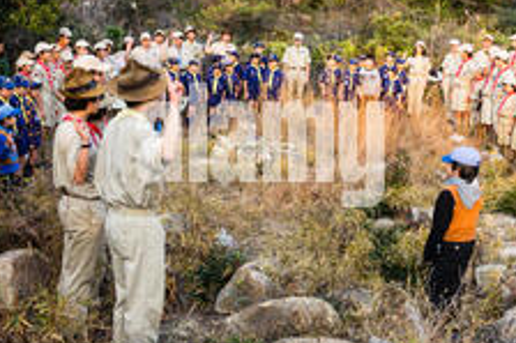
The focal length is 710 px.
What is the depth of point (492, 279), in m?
5.820
